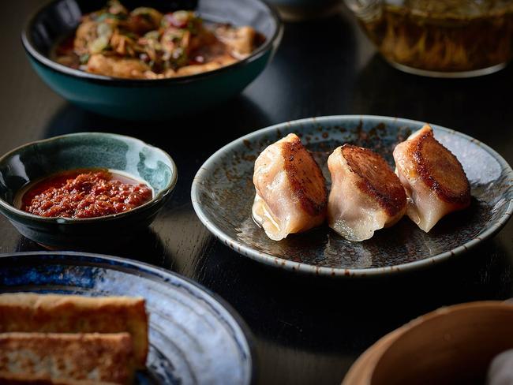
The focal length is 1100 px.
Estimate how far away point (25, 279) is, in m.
0.57
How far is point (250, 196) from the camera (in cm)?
68.1
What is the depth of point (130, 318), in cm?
52.5
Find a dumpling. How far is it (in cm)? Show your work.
Position in the image: (430, 178)
Edges: (415, 132), (443, 216)
Apparent size = sqrt((443 - 415)**2 + (216 - 132)**2) = 89 px
True size ~ 5.2 cm
Distance from the camera = focal length * true size / apparent size = 1100 * 5.2 / 89 = 64.3 cm
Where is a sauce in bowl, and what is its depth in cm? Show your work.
Position in the image: (84, 194)
Edges: (21, 199), (151, 191)
Apparent size = sqrt((151 - 21)**2 + (199 - 191)**2) = 130 px
True size ~ 7.7 cm
Distance from the camera = focal length * true size / apparent size = 1100 * 7.7 / 130 = 65.2 cm
